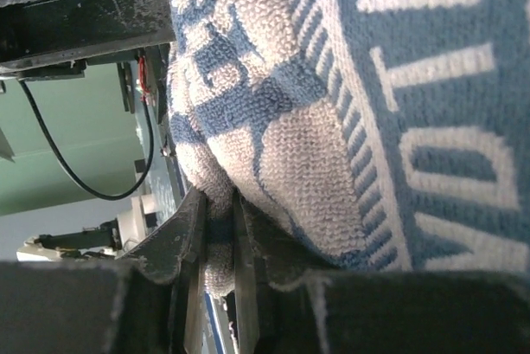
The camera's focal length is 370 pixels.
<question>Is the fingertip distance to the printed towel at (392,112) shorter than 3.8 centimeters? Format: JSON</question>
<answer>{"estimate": false}</answer>
